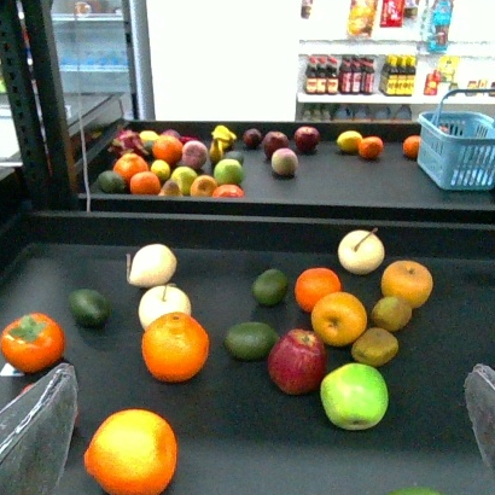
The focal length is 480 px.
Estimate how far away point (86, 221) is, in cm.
103.9
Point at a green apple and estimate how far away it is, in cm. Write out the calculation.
Pixel: (354, 396)
Endpoints: (344, 364), (365, 429)
Apparent span = √((365 - 344)² + (429 - 364)²) = 68 px
Actual span ≈ 8.2 cm
Depth = focal length · actual span / apparent span = 480 · 8.2 / 68 = 57.9 cm
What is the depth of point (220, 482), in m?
0.56
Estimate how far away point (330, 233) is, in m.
1.03
